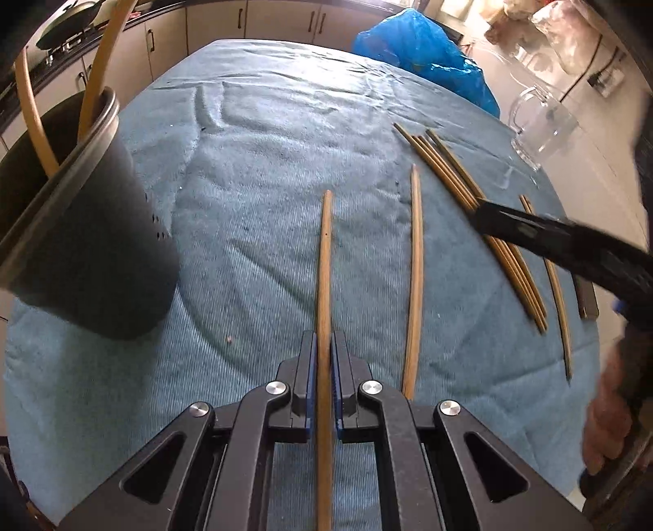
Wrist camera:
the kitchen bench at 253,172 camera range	16.3 centimetres
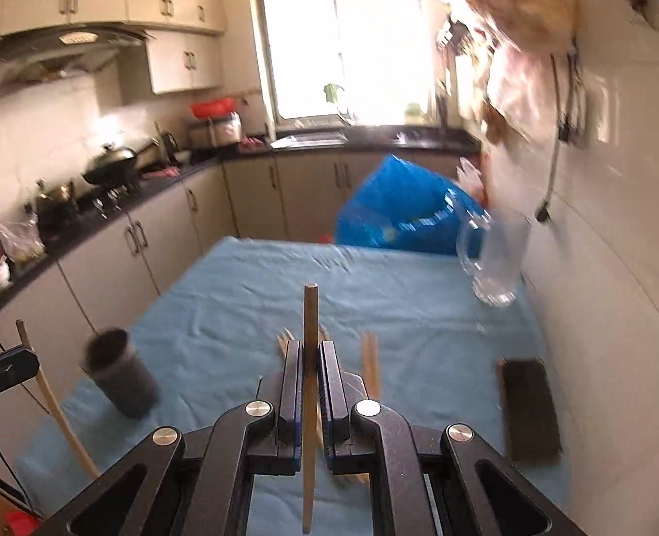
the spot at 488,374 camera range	35.0 centimetres
